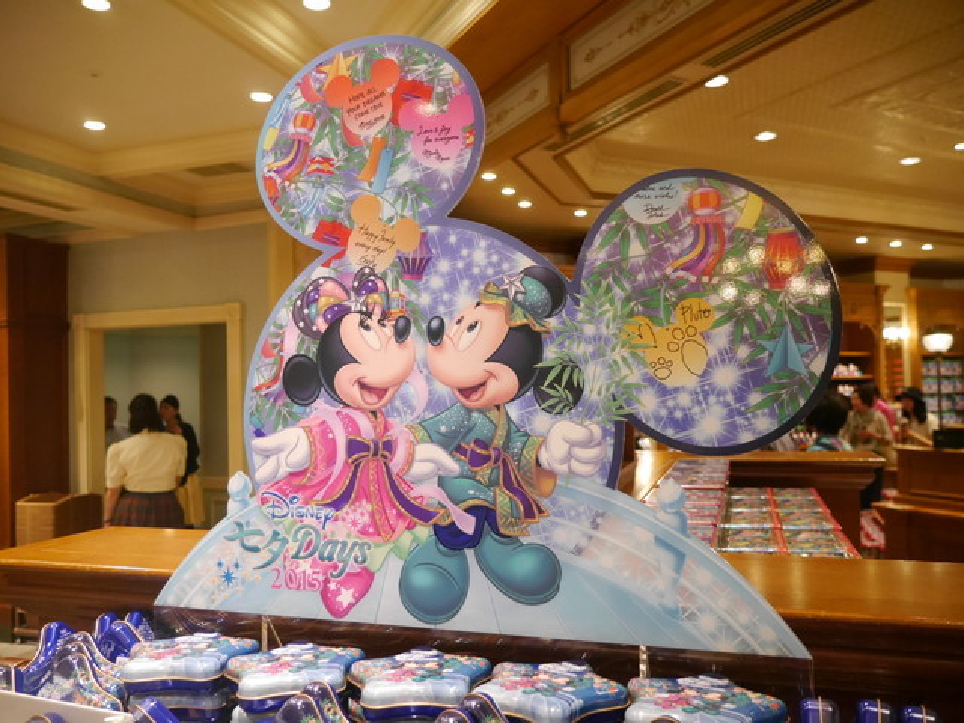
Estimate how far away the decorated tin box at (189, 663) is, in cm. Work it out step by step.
Opposite edges: (127, 657), (258, 651)
True size ≈ 18.0 cm
Size in pixels = √((258 − 127)² + (657 − 651)²) = 131 px
Focal length ≈ 780 px
Depth = focal length × true size / size in pixels = 780 × 18.0 / 131 = 107.2 cm
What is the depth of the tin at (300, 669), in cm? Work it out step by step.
Opposite edges: (236, 688), (364, 657)
True size ≈ 17.0 cm
Size in pixels = √((364 − 236)² + (688 − 657)²) = 132 px
Depth = focal length × true size / size in pixels = 780 × 17.0 / 132 = 100.5 cm
